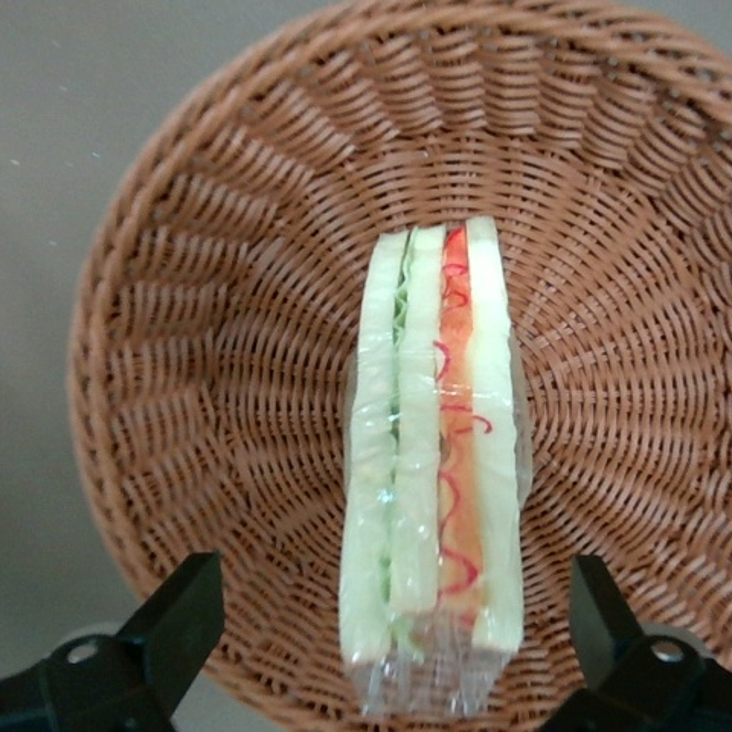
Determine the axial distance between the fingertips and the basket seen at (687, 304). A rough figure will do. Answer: 4 inches
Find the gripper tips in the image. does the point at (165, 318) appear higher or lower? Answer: Higher
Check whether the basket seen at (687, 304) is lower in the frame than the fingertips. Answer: No
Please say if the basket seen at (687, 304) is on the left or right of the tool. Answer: Right
